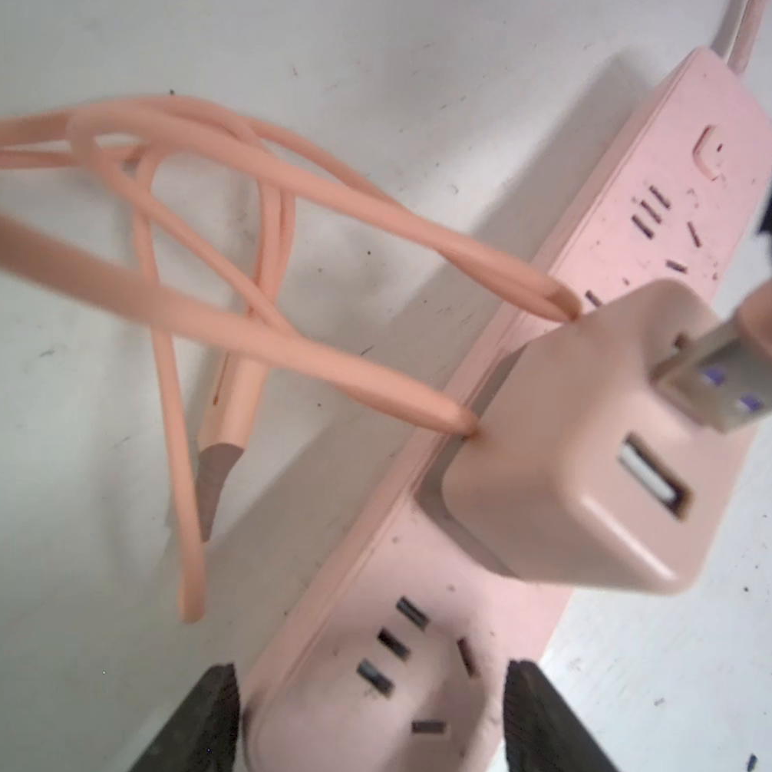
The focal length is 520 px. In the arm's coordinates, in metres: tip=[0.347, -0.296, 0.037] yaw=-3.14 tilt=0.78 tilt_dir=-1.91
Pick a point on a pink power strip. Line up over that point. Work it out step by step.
Pink power strip: at (371, 694)
Where the gripper would land: (376, 690)
Gap right in the image: about -0.001 m
Gap up in the image: about 0.000 m
Image right, in the arm's axes = (cos(yaw), sin(yaw)) = (cos(-3.14), sin(-3.14)) = (-1.000, -0.002)
Image up, in the arm's axes = (-sin(yaw), cos(yaw)) = (0.002, -1.000)
Move = gap right * image right + gap up * image up = -0.001 * (-1.000, -0.002) + 0.000 * (0.002, -1.000) = (0.001, 0.000) m
Goal = tip + move = (0.347, -0.296) + (0.001, 0.000) = (0.348, -0.296) m
Length of the move = sqrt(0.001^2 + 0.000^2) = 0.001 m
Lined up to begin with (within 0.02 m)? 0.001 < 0.02, so yes
